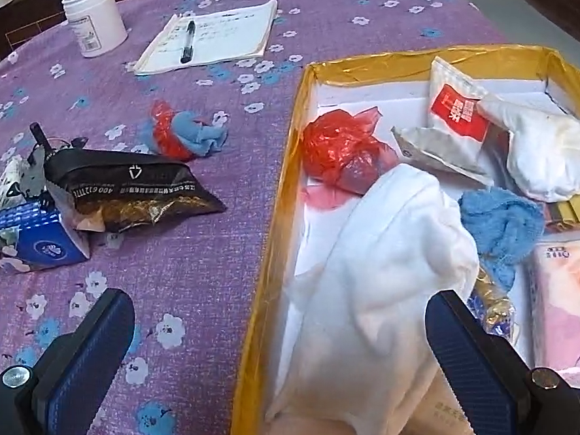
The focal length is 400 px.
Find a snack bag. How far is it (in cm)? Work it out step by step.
Location: (135, 188)
Edge pixels: (132, 227), (138, 153)
Size in the image = √((138 − 132)² + (227 − 153)²) = 74 px
Real size ≈ 4.8 cm
Distance from the camera = focal length × real size / size in the image = 400 × 4.8 / 74 = 25.9 cm
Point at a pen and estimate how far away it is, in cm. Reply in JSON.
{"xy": [188, 42], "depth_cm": 51.9}
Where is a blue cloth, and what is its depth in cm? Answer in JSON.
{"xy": [501, 220], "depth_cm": 17.0}
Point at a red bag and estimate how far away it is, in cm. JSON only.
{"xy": [338, 148], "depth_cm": 25.5}
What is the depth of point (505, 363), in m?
0.072
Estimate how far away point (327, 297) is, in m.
0.153
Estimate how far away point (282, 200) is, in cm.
22.6
